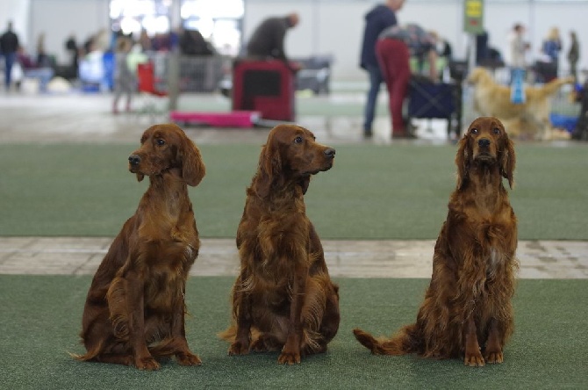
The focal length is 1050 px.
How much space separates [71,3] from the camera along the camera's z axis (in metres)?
40.2

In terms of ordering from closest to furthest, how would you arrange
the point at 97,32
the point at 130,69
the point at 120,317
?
the point at 120,317
the point at 130,69
the point at 97,32

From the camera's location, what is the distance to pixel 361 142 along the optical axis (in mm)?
13602

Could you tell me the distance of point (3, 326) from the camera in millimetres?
4684

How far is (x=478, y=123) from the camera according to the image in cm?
384

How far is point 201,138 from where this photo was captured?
46.1 feet

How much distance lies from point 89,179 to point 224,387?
6351 mm

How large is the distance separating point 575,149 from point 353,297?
821 cm

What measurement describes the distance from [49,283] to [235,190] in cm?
368

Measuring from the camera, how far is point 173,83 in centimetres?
1761

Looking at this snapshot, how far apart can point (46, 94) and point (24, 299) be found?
25060 mm

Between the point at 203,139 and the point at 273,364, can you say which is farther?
the point at 203,139

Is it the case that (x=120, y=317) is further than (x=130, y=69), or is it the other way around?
(x=130, y=69)

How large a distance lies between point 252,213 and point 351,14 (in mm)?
37424

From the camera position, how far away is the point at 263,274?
4.02m

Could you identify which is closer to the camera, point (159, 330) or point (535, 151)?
point (159, 330)

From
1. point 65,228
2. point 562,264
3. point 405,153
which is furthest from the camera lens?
point 405,153

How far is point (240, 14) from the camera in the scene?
39.9 meters

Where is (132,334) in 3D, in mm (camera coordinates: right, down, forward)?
(-603, 518, 3893)

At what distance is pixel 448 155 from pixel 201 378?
856cm

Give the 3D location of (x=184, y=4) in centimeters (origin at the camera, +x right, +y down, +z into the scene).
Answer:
(-416, -723, 3975)

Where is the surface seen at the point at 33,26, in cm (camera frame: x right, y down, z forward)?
(-1007, -650, 4044)

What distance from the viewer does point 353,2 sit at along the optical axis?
4066 centimetres
